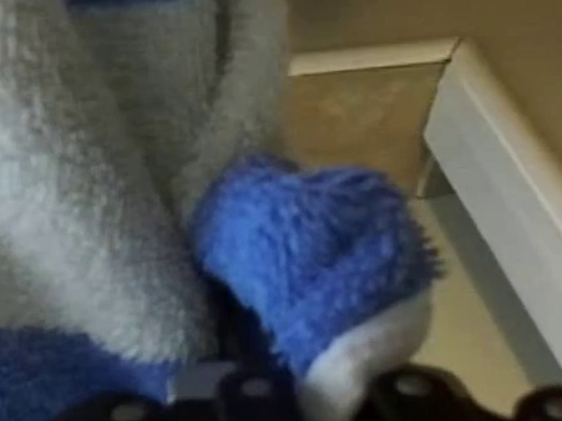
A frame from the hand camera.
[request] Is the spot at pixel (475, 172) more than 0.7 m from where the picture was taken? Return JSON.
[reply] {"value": true}
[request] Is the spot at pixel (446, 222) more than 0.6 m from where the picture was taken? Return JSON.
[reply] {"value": true}
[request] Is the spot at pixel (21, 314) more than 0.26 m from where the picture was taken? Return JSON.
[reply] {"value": false}
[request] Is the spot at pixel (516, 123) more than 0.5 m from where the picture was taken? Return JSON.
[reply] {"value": true}
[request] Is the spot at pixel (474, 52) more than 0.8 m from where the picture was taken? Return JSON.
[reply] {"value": true}
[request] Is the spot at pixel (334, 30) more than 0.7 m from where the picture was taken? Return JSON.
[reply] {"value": true}
